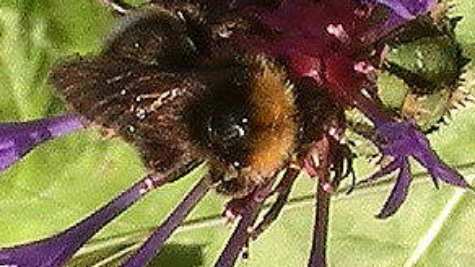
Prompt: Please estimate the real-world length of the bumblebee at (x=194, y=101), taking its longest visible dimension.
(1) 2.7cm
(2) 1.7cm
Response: 2

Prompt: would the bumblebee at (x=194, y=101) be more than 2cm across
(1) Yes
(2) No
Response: 2

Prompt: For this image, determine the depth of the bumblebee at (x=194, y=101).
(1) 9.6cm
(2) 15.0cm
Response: 2

